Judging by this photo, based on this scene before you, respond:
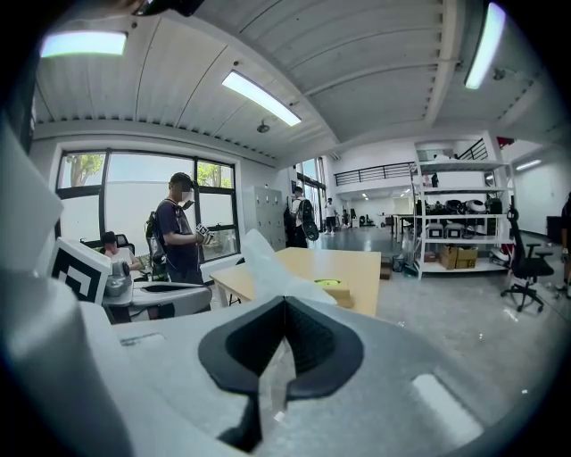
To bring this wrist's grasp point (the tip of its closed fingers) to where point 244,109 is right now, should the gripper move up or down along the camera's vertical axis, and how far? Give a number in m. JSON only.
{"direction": "up", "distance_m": 1.819}

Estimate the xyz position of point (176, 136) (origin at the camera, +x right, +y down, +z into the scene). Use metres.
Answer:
(-1.787, -1.516, 1.548)

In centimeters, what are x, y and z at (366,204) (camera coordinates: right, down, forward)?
(296.3, -92.8, 455.7)

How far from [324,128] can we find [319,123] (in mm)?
188

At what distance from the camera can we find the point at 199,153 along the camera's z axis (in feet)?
6.686

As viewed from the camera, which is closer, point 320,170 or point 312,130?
point 312,130

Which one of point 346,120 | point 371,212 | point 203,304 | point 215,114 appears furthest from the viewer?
point 371,212

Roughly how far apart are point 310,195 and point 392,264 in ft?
11.342

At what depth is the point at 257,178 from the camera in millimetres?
3050

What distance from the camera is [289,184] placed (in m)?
4.068

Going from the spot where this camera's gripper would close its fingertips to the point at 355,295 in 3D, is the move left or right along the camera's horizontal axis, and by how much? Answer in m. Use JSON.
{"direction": "right", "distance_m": 0.288}

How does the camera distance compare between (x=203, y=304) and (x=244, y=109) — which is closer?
(x=203, y=304)

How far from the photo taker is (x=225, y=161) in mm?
2542

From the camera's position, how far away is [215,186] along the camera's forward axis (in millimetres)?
2518

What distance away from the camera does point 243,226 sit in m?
2.834

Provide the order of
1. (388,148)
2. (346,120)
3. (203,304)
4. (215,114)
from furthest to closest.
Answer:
(388,148) > (346,120) > (215,114) > (203,304)

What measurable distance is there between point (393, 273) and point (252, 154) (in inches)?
147.04

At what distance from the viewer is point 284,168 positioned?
3414 mm

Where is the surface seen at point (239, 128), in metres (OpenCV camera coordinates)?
(-0.833, -1.782, 1.985)

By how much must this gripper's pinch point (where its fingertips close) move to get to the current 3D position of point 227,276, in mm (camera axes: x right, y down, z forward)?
(-373, 248, 700)

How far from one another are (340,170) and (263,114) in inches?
139.62

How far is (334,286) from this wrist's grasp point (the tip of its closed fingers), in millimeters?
401

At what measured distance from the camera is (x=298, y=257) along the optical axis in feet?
3.957

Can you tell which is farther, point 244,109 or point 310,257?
point 244,109

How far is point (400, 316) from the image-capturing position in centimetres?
102.4

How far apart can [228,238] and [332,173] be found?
411.5cm

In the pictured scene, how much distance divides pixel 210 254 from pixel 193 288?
2.833 m
